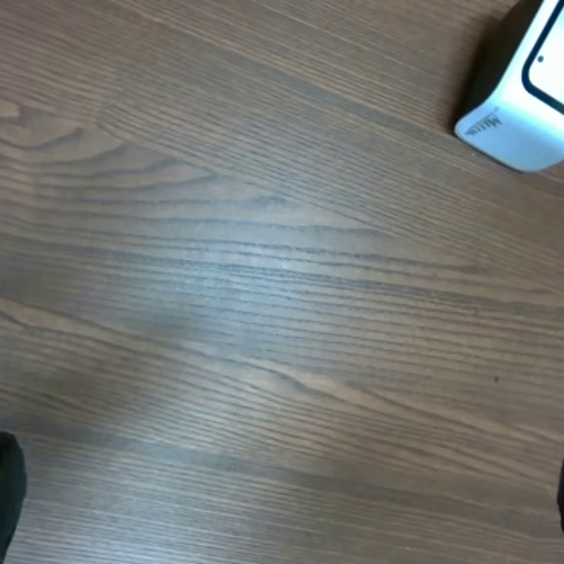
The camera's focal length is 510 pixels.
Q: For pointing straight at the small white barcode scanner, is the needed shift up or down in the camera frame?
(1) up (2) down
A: (1)
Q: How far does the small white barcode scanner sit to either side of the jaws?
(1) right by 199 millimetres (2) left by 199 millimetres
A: (1)
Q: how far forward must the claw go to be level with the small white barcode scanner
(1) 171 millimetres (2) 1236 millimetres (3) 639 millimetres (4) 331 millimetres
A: (4)
